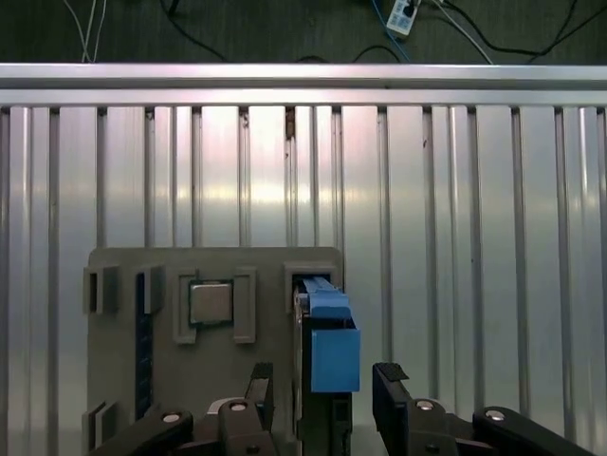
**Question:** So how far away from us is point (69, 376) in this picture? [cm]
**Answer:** about 30.9cm

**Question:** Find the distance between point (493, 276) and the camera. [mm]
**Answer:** about 326mm

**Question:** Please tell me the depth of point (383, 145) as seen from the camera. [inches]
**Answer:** about 13.0in

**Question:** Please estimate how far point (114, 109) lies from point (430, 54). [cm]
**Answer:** about 115.3cm

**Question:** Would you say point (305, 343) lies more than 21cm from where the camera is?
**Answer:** no

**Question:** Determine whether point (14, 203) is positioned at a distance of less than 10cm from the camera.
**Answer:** no

